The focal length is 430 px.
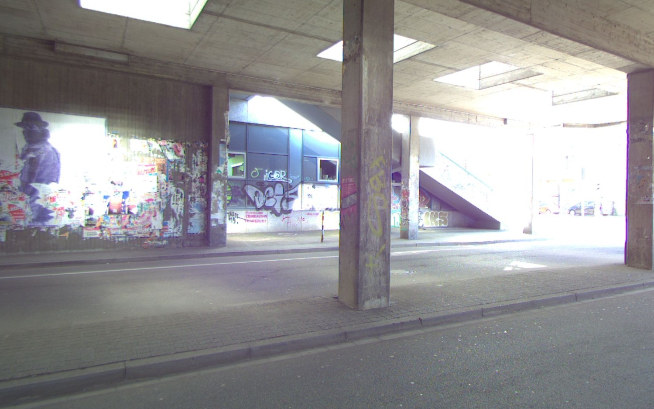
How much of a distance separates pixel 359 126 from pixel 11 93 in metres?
9.58

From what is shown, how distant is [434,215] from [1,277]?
1717 centimetres

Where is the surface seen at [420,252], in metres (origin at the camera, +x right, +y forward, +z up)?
(2.54, 11.45, -1.25)

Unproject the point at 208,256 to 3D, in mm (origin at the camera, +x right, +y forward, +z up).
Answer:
(-2870, 10785, -1226)

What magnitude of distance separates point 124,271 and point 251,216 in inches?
329

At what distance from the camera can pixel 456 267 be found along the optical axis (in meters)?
8.91

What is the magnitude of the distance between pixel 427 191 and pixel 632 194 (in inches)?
481

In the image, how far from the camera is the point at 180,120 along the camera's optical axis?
40.2ft

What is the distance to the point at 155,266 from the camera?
30.2ft

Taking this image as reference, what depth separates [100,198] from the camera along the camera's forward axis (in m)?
11.5

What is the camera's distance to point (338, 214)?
18.2 feet

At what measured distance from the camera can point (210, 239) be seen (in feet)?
41.0

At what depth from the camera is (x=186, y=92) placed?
485 inches

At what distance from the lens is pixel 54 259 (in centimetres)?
997

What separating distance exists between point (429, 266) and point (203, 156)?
23.6 feet

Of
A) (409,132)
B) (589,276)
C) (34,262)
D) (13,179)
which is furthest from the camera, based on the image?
(409,132)

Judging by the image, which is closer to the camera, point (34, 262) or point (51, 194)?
point (34, 262)

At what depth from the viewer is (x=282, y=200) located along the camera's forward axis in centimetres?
1740

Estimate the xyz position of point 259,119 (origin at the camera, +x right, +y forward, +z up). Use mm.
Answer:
(-2585, 16827, 3167)

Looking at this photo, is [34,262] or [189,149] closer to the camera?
[34,262]

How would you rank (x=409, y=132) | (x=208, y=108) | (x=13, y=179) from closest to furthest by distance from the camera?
1. (x=13, y=179)
2. (x=208, y=108)
3. (x=409, y=132)

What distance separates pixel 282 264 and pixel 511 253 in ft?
20.6

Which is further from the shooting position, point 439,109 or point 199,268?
point 439,109
